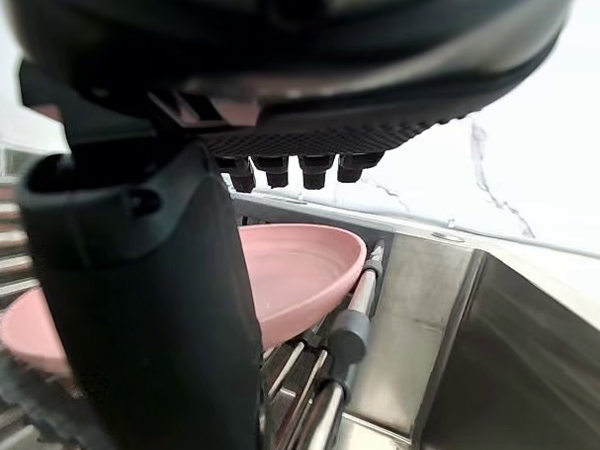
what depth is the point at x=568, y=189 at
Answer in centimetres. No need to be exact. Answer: Around 34 cm.
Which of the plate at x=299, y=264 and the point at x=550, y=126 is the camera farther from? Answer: The point at x=550, y=126.
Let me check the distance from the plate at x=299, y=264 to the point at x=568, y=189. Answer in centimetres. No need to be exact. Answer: Around 33 cm.
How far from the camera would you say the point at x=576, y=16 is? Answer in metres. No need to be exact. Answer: Around 0.31 m.
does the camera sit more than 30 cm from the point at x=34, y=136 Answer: Yes.
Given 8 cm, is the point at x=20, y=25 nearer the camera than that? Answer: Yes.
